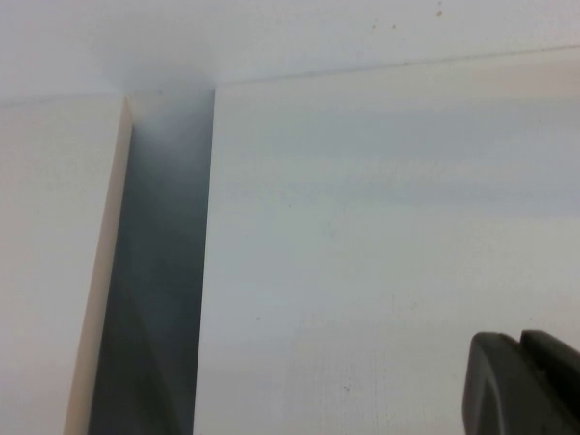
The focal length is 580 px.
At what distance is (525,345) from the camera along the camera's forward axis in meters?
0.10

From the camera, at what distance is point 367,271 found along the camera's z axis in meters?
0.40

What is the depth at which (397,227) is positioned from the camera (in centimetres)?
43.2

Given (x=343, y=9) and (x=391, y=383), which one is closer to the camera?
(x=391, y=383)

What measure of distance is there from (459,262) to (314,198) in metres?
0.13

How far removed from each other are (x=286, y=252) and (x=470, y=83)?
0.986ft

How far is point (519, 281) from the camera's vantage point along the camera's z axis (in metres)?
0.38

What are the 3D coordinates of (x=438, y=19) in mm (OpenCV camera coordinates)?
(150, -200, 598)

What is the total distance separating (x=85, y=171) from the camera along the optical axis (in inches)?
21.25

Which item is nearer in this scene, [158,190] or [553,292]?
[553,292]

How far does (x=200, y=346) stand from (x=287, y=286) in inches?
2.85

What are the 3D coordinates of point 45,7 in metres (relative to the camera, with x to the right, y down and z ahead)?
(-0.245, -0.211, 0.590)

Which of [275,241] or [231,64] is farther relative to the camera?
[231,64]

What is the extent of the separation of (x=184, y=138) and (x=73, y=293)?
1.018 ft

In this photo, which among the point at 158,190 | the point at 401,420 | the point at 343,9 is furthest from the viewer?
the point at 158,190

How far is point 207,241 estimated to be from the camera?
1.434 feet

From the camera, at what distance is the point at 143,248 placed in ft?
2.58

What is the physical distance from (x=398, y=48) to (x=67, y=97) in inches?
14.37

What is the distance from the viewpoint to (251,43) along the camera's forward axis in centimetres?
61.4

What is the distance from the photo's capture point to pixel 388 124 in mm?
546

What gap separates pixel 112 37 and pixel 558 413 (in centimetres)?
61.3

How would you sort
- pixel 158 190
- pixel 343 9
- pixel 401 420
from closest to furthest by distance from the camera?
1. pixel 401 420
2. pixel 343 9
3. pixel 158 190

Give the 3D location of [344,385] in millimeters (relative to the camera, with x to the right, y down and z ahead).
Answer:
(31, 96, 331)
